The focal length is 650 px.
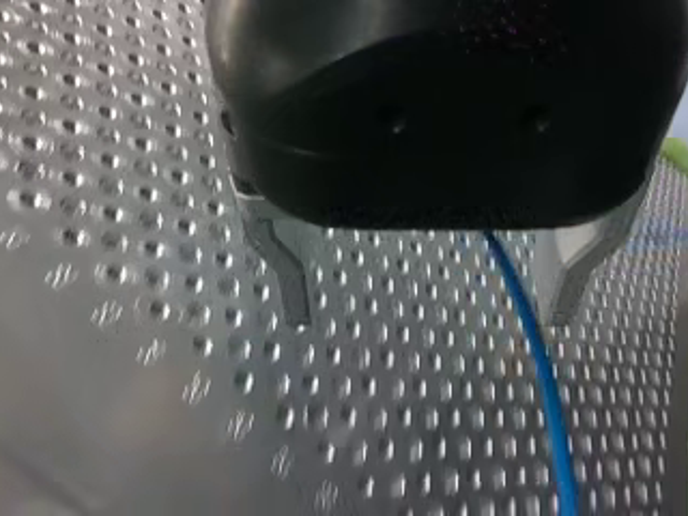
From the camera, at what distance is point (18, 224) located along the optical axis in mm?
231

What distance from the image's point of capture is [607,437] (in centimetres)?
33.7

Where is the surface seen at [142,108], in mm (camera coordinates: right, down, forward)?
(-89, -66, 298)

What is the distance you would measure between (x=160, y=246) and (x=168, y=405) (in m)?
0.07

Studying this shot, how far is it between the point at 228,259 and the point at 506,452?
15.0cm

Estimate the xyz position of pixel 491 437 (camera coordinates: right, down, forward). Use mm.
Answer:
(67, 81, 291)

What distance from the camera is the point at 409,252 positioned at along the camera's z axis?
342 millimetres

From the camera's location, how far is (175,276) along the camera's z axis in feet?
0.83

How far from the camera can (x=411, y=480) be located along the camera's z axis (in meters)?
0.25

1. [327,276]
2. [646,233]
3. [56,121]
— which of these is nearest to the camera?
[56,121]

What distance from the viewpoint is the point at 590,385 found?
357mm

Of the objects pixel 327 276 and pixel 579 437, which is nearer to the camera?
pixel 327 276

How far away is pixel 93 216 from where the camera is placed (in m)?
0.25

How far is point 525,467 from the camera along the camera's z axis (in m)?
0.29

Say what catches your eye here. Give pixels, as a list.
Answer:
- blue cable (540, 377)

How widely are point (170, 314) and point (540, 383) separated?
19.0 cm

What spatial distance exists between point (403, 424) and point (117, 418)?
11.4 centimetres

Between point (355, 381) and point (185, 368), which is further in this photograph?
point (355, 381)
